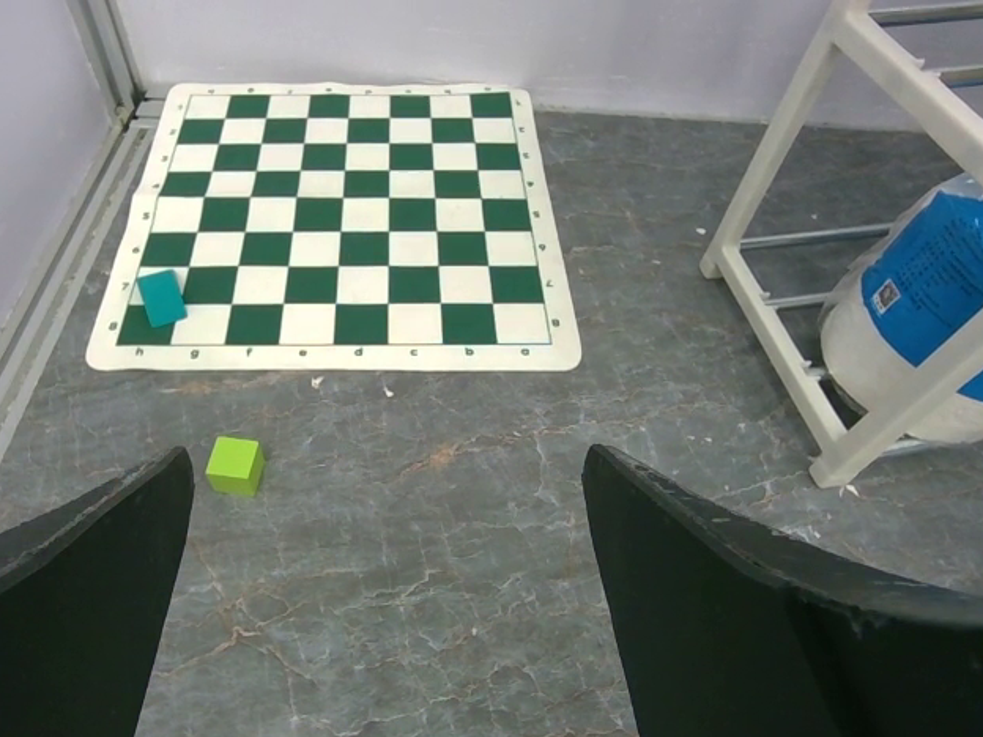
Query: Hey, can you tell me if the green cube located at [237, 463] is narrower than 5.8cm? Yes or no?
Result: Yes
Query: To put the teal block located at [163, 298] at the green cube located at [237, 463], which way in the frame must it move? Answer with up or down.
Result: Down
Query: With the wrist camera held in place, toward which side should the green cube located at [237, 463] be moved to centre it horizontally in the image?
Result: Right
